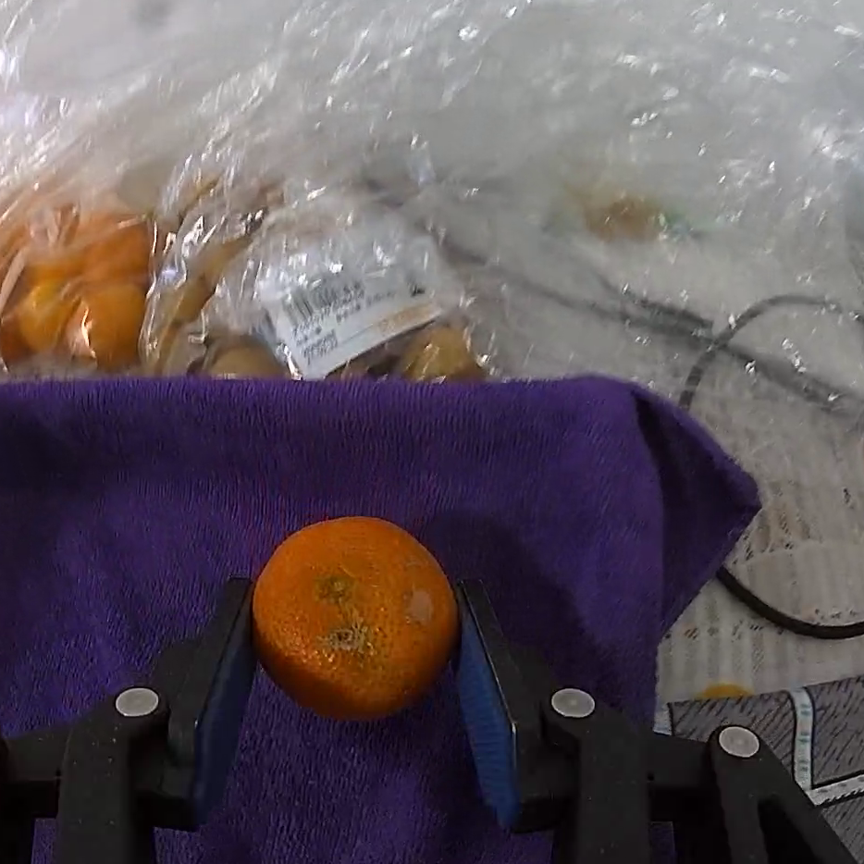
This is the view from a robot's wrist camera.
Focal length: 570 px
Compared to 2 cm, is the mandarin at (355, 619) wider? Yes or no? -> yes
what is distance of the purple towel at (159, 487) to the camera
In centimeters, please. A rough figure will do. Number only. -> 16
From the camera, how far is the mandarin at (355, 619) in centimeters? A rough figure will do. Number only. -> 9
